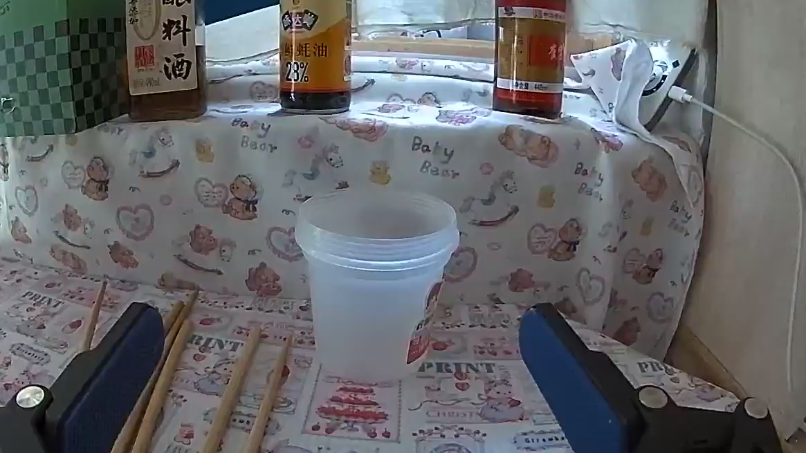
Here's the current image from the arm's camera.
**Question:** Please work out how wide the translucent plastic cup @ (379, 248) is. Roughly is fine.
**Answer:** I'd estimate 76 millimetres.

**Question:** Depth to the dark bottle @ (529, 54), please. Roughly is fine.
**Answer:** Somewhere near 308 millimetres.

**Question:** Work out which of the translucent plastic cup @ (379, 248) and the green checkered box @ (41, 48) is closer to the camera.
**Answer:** The translucent plastic cup sits closer.

